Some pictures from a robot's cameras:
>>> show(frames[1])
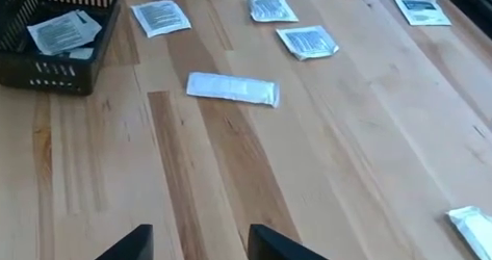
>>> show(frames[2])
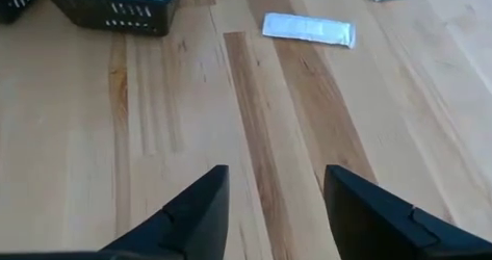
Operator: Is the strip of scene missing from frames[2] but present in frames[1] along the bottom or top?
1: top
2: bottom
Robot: 1: top
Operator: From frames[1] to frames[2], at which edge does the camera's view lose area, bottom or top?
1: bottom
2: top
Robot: 2: top
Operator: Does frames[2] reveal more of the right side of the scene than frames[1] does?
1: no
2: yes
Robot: 1: no
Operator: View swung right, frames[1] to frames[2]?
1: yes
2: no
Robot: 2: no
